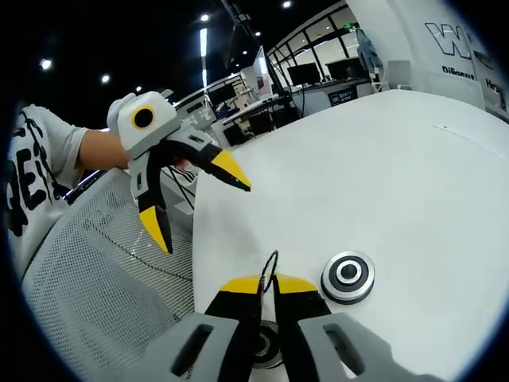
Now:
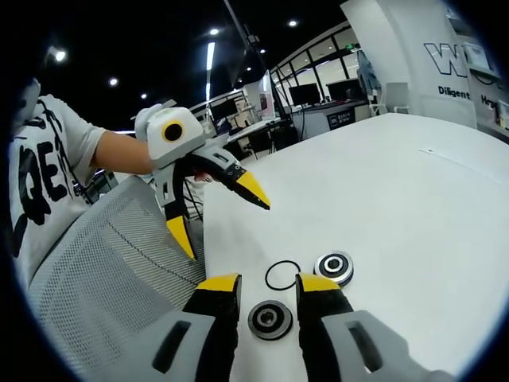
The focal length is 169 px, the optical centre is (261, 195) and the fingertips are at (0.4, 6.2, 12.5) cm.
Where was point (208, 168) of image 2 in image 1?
[184, 152]
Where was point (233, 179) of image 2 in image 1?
[208, 160]
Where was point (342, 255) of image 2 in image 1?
[360, 257]
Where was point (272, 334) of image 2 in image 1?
[267, 364]
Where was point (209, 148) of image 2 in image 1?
[185, 131]
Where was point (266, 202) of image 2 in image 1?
[245, 182]
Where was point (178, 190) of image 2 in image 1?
[154, 179]
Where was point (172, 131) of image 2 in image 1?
[142, 117]
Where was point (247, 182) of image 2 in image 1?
[224, 162]
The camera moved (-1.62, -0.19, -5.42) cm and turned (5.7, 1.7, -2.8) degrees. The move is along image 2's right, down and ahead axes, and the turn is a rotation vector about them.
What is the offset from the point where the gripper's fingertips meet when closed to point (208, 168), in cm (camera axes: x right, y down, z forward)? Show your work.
In image 1: (184, 152)
Lens distortion: too large to triangulate
Depth ≈ 20.8 cm
Right of the camera ≈ -6.8 cm
Down from the camera ≈ -3.5 cm
From the fingertips = (right, down, depth) - fingertips = (-6.8, -3.5, 20.8) - (0.4, 6.2, 12.5) = (-7.2, -9.7, 8.3) cm
Is that point where the fingertips would close? no
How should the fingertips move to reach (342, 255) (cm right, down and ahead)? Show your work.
In image 1: (360, 257)
Lens distortion: too large to triangulate
Depth ≈ 15.9 cm
Right of the camera ≈ 8.7 cm
Down from the camera ≈ 6.4 cm
From the fingertips = (right, down, depth) - fingertips = (8.7, 6.4, 15.9) - (0.4, 6.2, 12.5) = (8.3, 0.2, 3.4) cm
Is that point where the fingertips would close? no
